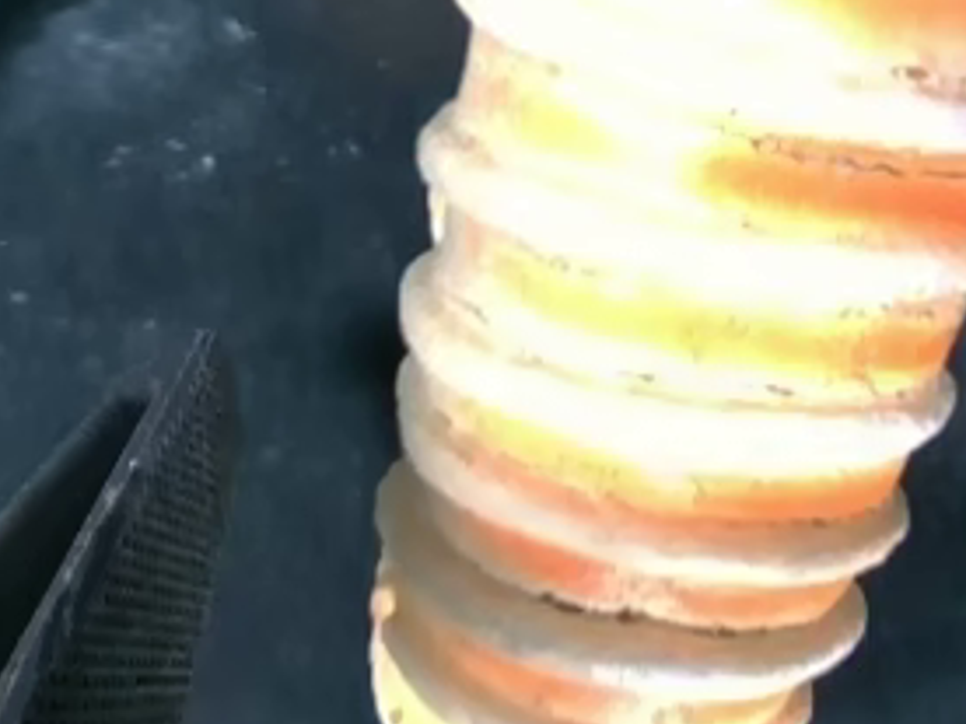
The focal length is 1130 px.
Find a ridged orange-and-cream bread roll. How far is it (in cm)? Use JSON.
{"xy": [750, 120], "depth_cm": 9.6}
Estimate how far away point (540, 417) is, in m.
0.110
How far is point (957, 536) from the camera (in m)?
0.159
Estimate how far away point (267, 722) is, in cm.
17.4
